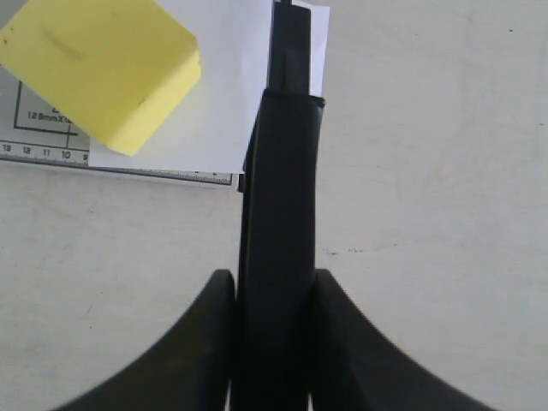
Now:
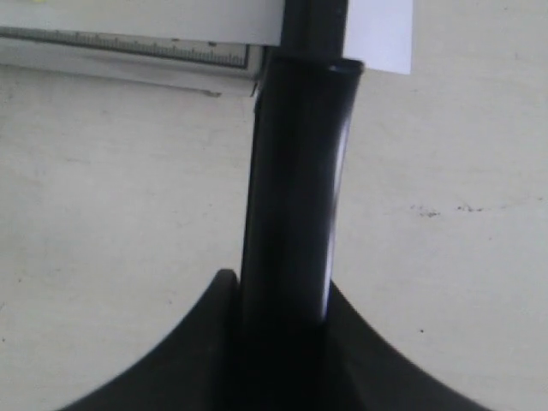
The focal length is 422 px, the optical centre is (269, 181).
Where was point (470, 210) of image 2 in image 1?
[355, 251]
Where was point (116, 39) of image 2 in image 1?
[169, 172]
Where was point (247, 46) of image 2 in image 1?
[231, 174]
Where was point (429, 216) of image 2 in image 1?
[332, 254]
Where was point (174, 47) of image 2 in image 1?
[196, 176]
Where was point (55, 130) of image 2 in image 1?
[124, 208]
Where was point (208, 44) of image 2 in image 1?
[213, 174]
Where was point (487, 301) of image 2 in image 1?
[367, 304]
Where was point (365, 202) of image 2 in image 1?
hidden
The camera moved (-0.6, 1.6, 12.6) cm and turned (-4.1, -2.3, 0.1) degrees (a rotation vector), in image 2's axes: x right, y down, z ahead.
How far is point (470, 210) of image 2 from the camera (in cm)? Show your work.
Same point in image 1: (355, 251)
Lens distortion: small
Corrected for the turn = (355, 251) rotated by (4.1, 2.3, -0.1) degrees = (372, 221)
Parallax in x = 372 - 470 = -98 px
Pixels from centre = 372 - 269 = 103 px
Depth = (focal length × move right - pixels from centre × move ahead) / parallax = (422 × (-0.6) - 103 × 12.6) / (-98) = (-253.2 - 1297.8) / (-98) = -1551 / (-98) = 15.8 cm
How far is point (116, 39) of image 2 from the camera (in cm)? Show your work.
Same point in image 1: (169, 172)
Lens distortion: small
Corrected for the turn = (169, 172) rotated by (4.1, 2.3, -0.1) degrees = (186, 142)
Parallax in y = 142 - 39 = 103 px
Pixels from centre = 142 - 181 = -39 px
Depth = (focal length × move down - pixels from centre × move ahead) / parallax = (422 × 1.6 - (-39) × 12.6) / 103 = (675.2 - (-491.4)) / 103 = 1166.6 / 103 = 11.3 cm
